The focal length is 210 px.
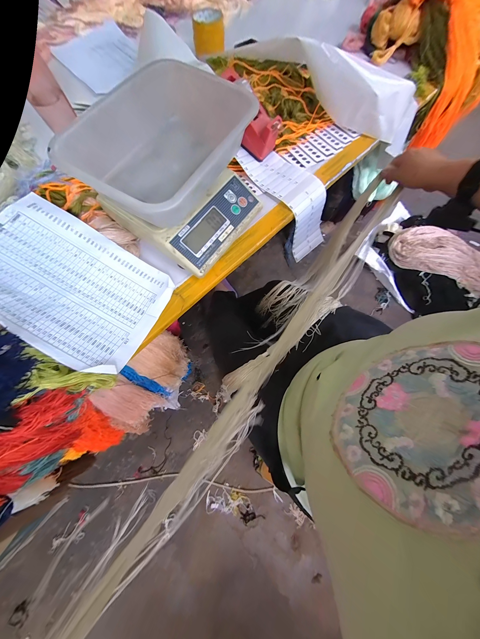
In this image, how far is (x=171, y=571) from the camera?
776mm

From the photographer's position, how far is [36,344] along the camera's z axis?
291 mm

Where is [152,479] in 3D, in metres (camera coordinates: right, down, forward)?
(-0.327, 0.598, 0.791)

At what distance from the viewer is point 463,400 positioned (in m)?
0.159

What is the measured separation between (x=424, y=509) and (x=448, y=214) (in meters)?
0.468

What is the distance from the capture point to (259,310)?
64.8 cm

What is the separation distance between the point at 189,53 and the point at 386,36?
0.561 metres

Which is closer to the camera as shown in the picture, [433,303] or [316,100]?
[316,100]

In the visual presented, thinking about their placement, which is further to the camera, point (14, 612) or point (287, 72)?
point (14, 612)

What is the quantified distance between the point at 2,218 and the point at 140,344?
0.293m

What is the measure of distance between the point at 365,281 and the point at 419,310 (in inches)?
10.99

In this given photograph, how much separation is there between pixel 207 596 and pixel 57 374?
3.404 feet

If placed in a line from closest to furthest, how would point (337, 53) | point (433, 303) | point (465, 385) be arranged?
1. point (465, 385)
2. point (337, 53)
3. point (433, 303)

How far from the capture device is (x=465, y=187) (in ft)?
1.129

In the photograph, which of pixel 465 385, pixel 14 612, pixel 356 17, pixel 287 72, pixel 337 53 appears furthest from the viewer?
pixel 356 17

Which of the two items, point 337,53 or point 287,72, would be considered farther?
point 287,72

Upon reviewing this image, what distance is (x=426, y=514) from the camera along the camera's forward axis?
130mm

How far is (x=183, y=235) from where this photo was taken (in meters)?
0.362

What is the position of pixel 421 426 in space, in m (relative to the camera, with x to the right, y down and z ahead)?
(0.141, 0.084, 0.165)

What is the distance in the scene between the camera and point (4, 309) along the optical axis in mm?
289

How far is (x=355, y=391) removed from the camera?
0.707ft

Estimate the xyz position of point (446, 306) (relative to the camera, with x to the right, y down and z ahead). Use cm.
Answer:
(98.9, -6.0, 101.5)

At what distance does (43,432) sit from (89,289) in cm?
21.4
